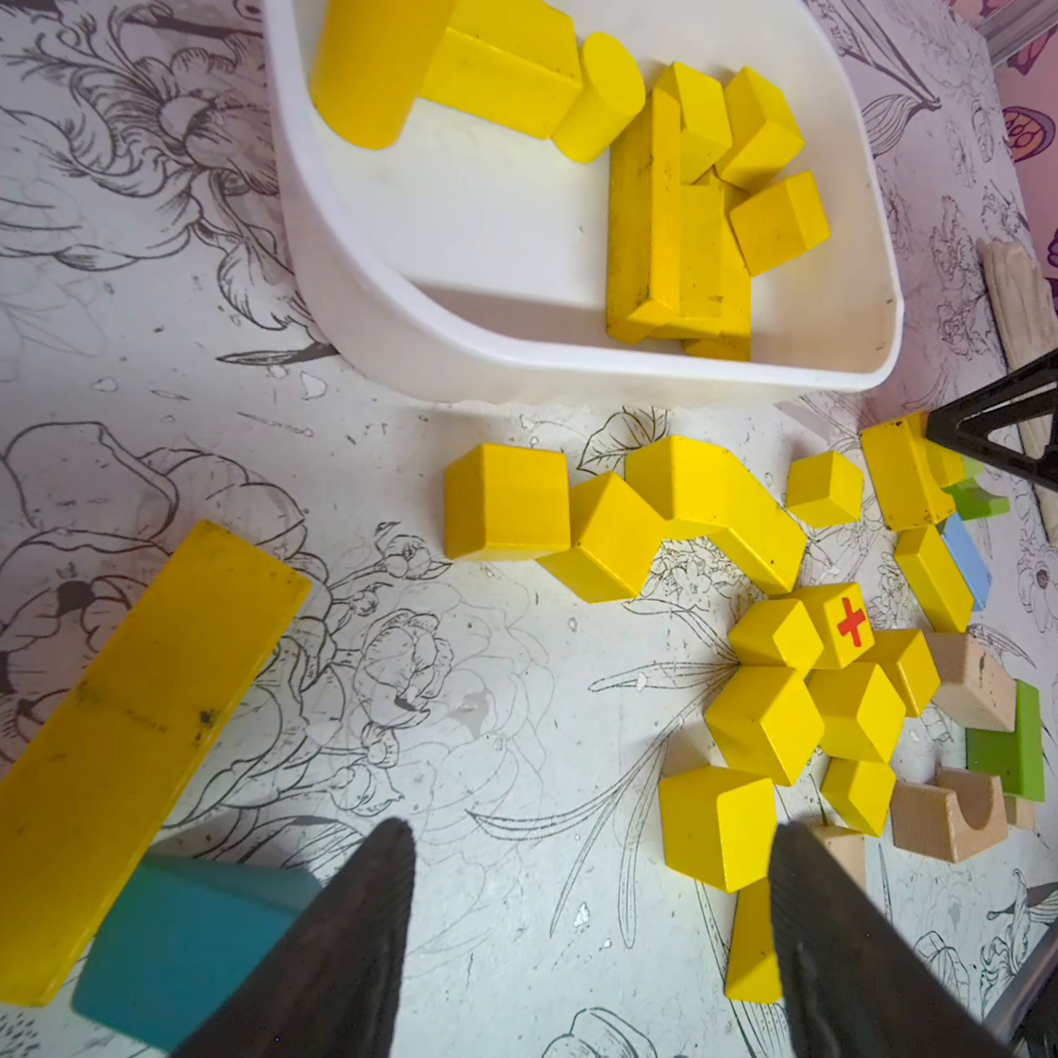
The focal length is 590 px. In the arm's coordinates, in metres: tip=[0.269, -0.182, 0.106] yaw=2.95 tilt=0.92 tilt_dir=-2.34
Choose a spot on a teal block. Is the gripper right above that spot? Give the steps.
Teal block: at (182, 945)
Going straight down, the gripper lands at: (402, 780)
Error right in the picture ≈ -0.049 m
Error up in the picture ≈ -0.026 m
Picture right, in the arm's axes = (cos(yaw), sin(yaw)) = (cos(2.95), sin(2.95)) = (-0.982, 0.190)
Picture up, in the arm's axes = (-sin(yaw), cos(yaw)) = (-0.190, -0.982)
Move = error right * picture right + error up * picture up = -0.049 * (-0.982, 0.190) + (-0.026) * (-0.190, -0.982) = (0.053, 0.016) m
Goal = tip + move = (0.269, -0.182) + (0.053, 0.016) = (0.322, -0.166) m
Length of the move = sqrt(0.053^2 + 0.016^2) = 0.055 m
Lined up (within 0.02 m)? 0.055 >= 0.02, so no
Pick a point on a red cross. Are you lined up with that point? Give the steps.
Red cross: at (848, 623)
Going straight down, the gripper lands at: (402, 780)
Error right in the picture ≈ 0.180 m
Error up in the picture ≈ 0.049 m
Picture right, in the arm's axes = (cos(yaw), sin(yaw)) = (cos(2.95), sin(2.95)) = (-0.982, 0.190)
Picture up, in the arm's axes = (-sin(yaw), cos(yaw)) = (-0.190, -0.982)
Move = error right * picture right + error up * picture up = 0.180 * (-0.982, 0.190) + 0.049 * (-0.190, -0.982) = (-0.186, -0.014) m
Goal = tip + move = (0.269, -0.182) + (-0.186, -0.014) = (0.083, -0.196) m
Length of the move = sqrt((-0.186)^2 + (-0.014)^2) = 0.187 m
Lined up (within 0.02 m)? 0.187 >= 0.02, so no
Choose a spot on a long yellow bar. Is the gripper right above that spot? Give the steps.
Long yellow bar: at (90, 760)
Going straight down, the gripper lands at: (402, 780)
Error right in the picture ≈ -0.070 m
Error up in the picture ≈ 0.011 m
Picture right, in the arm's axes = (cos(yaw), sin(yaw)) = (cos(2.95), sin(2.95)) = (-0.982, 0.190)
Picture up, in the arm's axes = (-sin(yaw), cos(yaw)) = (-0.190, -0.982)
Move = error right * picture right + error up * picture up = -0.070 * (-0.982, 0.190) + 0.011 * (-0.190, -0.982) = (0.067, -0.024) m
Goal = tip + move = (0.269, -0.182) + (0.067, -0.024) = (0.336, -0.206) m
Length of the move = sqrt(0.067^2 + (-0.024)^2) = 0.071 m
Lined up (within 0.02 m)? 0.071 >= 0.02, so no
